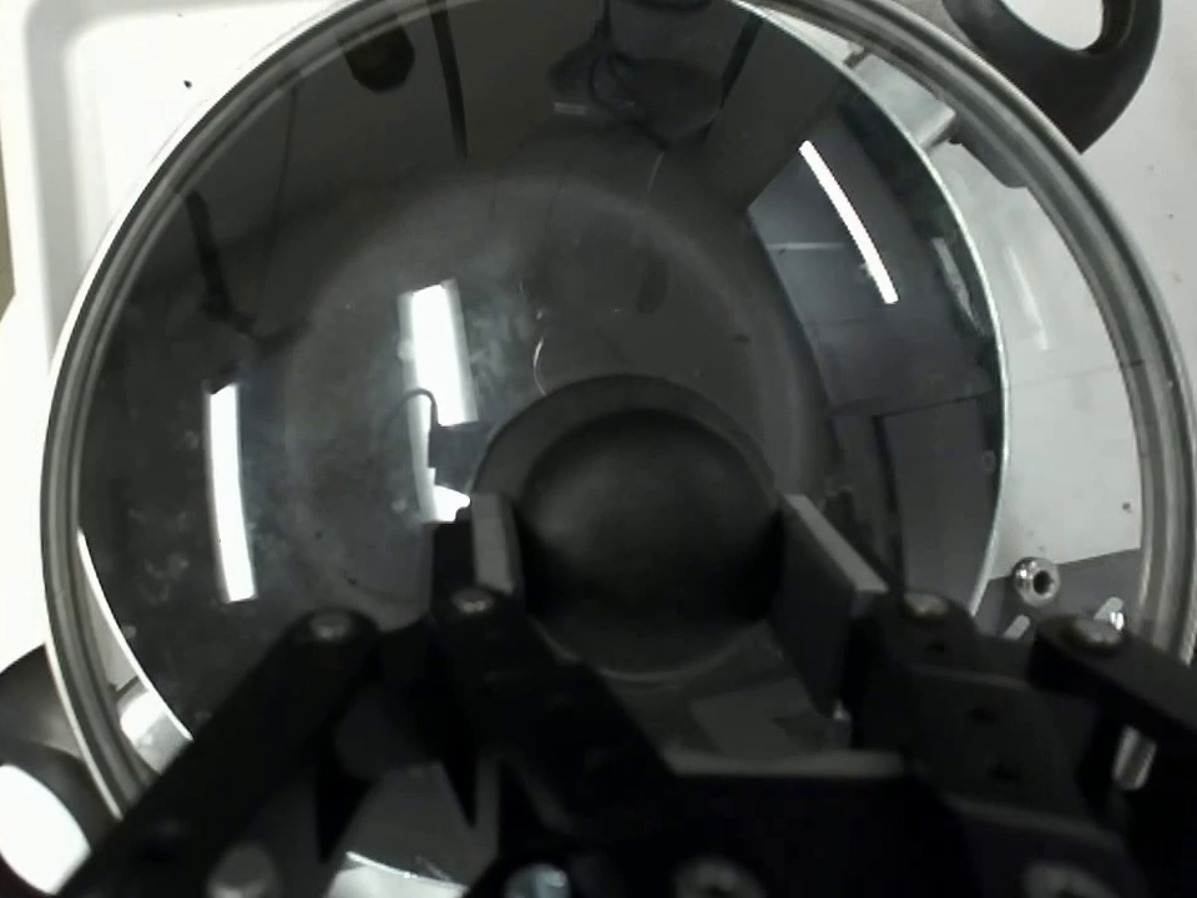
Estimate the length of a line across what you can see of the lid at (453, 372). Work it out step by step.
Physical size: about 23.8 cm
Edge pixels: (51, 431), (1143, 272)
Size in the image = sqrt((1143 - 51)^2 + (431 - 272)^2) = 1104 px
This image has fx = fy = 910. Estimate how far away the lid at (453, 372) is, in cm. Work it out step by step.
Distance = focal length * physical size / size in the image = 910 * 23.8 / 1104 = 19.6 cm
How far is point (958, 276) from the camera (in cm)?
20.2
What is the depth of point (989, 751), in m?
0.09
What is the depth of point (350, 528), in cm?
20.8
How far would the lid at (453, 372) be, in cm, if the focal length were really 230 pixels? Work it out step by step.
Distance = focal length * physical size / size in the image = 230 * 23.8 / 1104 = 5.0 cm
